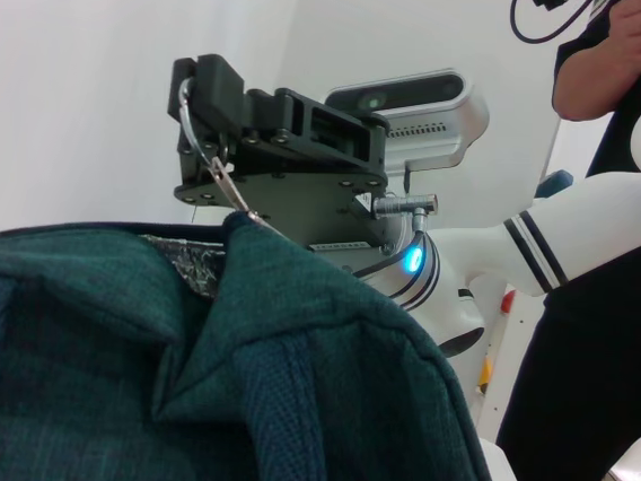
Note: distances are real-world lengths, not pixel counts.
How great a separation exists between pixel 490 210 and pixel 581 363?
489 mm

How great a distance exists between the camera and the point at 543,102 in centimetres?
134.4

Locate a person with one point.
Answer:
(590, 84)

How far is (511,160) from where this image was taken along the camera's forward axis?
134.9 cm

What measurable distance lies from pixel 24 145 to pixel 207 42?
0.384 metres

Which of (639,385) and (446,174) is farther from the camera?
(446,174)

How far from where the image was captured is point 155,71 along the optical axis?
2.717 ft

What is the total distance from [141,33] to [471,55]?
0.751 m

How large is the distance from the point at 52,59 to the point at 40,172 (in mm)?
110

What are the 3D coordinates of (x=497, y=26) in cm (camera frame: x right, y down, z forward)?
(33.6, -40.9, 132.7)

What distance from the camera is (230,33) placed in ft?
3.338

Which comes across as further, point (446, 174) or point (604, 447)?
point (446, 174)

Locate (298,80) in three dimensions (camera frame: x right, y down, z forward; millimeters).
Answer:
(-42, -304, 1305)

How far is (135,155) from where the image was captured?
84.8 cm

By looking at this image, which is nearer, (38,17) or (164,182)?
(38,17)

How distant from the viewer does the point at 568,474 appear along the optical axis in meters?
0.957

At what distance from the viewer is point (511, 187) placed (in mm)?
1352

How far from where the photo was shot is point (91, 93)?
0.710 meters
